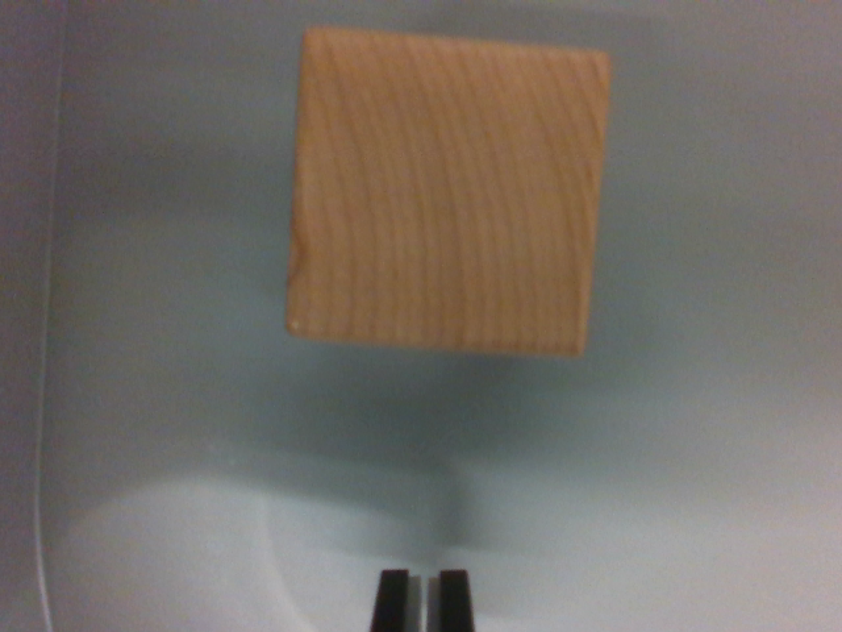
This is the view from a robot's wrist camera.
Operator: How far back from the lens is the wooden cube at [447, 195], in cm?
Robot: 11.4 centimetres
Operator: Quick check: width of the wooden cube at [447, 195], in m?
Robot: 0.043 metres
